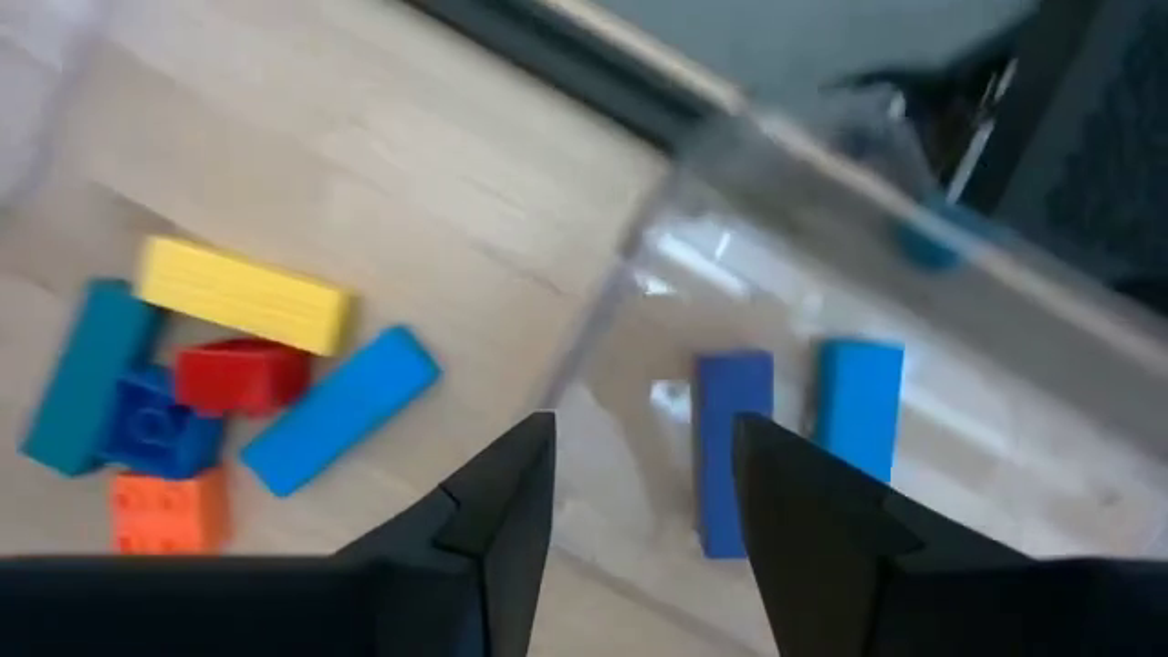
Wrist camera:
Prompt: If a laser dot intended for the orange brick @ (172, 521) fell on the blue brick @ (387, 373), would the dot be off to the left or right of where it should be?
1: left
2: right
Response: 2

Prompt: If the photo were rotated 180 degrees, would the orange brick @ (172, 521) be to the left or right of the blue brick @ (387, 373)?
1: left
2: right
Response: 2

